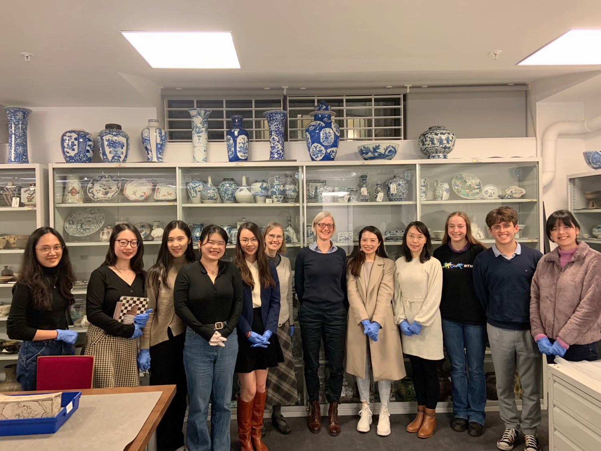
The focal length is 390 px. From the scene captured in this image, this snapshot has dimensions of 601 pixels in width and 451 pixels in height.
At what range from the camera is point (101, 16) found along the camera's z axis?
2.14m

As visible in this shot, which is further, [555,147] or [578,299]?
[555,147]

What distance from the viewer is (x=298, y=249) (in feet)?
11.6

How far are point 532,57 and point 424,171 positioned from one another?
44.8 inches

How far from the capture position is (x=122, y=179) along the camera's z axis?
3.46 m

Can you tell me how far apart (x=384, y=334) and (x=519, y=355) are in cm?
90

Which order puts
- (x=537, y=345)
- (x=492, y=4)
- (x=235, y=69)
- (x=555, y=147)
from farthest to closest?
(x=555, y=147)
(x=235, y=69)
(x=537, y=345)
(x=492, y=4)

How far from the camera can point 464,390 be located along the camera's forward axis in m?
2.93

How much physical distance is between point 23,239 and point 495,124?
4.47 meters

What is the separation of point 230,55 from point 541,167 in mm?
2780

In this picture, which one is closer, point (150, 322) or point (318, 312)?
point (150, 322)

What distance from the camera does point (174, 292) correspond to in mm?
2295

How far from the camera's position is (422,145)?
11.4ft

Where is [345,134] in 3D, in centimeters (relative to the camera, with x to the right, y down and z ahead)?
(43, -87, 375)

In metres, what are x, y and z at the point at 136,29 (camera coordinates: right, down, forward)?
(-0.97, -1.16, 2.31)

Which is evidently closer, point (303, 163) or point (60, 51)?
point (60, 51)

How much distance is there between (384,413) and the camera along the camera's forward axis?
296 cm

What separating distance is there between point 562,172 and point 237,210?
3109 mm

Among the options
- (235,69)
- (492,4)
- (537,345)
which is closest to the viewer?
(492,4)

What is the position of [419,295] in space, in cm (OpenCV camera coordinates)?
(87, 51, 284)

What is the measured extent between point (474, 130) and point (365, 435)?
2.86 m

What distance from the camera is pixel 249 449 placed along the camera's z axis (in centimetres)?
262

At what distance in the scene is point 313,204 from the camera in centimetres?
343
